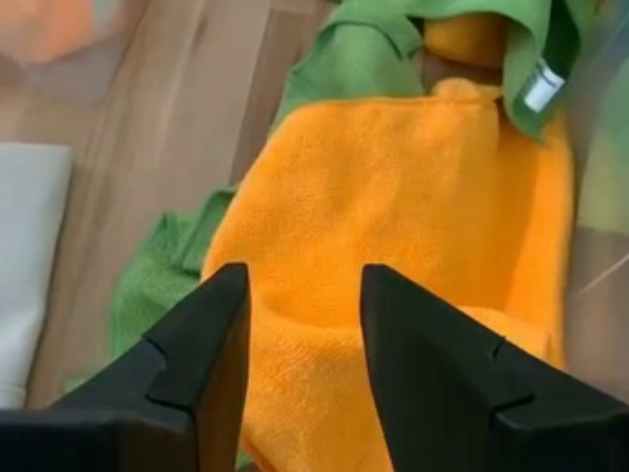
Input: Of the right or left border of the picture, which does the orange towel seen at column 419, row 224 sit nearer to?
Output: Right
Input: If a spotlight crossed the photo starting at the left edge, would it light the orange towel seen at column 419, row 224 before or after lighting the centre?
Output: After
